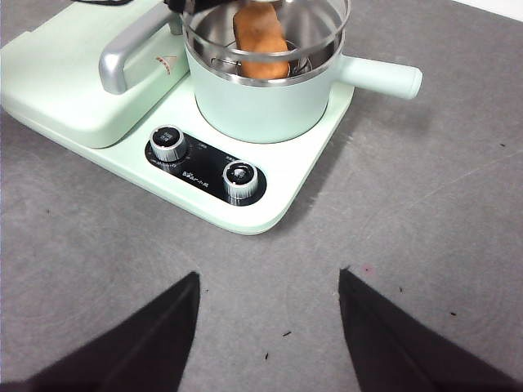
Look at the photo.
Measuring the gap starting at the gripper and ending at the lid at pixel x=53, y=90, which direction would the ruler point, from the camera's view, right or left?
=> Left
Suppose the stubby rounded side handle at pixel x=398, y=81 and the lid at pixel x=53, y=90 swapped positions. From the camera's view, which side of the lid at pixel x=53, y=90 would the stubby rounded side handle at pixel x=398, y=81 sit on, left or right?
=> Left
